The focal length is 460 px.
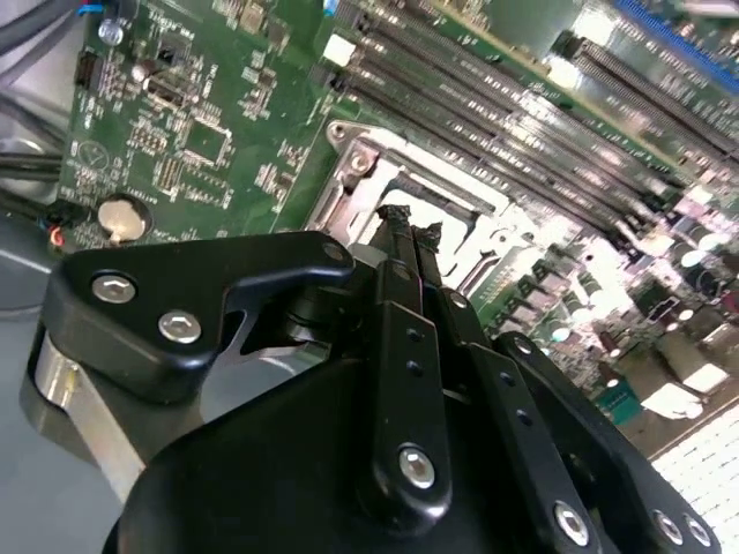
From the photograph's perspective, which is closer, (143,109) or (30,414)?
(30,414)

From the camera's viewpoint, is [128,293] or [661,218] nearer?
[128,293]

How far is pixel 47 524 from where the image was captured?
0.142m

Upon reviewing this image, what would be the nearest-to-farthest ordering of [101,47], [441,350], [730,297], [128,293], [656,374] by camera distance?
[128,293] → [441,350] → [101,47] → [730,297] → [656,374]

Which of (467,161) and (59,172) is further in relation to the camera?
(59,172)

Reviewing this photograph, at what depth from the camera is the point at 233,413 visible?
0.067 metres

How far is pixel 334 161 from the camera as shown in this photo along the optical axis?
0.613 ft

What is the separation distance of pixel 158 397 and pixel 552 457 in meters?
0.064

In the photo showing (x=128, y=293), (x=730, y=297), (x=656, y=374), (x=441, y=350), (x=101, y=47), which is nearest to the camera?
(x=128, y=293)

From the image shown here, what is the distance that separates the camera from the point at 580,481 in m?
0.092

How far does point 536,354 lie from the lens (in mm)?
118

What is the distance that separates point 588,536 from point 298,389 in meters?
0.047

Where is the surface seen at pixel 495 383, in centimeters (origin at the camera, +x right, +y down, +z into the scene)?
(2.5, 2.1, 8.8)

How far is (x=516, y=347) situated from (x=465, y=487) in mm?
52

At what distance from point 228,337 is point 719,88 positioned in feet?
0.629

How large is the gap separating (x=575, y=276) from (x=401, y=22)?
0.136m

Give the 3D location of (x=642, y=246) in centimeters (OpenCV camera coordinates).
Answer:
(11.3, -1.2, 18.7)

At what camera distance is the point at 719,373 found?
206 millimetres

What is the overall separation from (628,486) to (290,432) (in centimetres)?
6.2

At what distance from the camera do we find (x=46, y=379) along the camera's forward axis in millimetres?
74

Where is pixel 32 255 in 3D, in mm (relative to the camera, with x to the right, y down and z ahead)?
(-156, -9, 212)

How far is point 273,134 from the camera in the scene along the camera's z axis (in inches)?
7.14

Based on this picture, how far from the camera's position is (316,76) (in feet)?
0.498
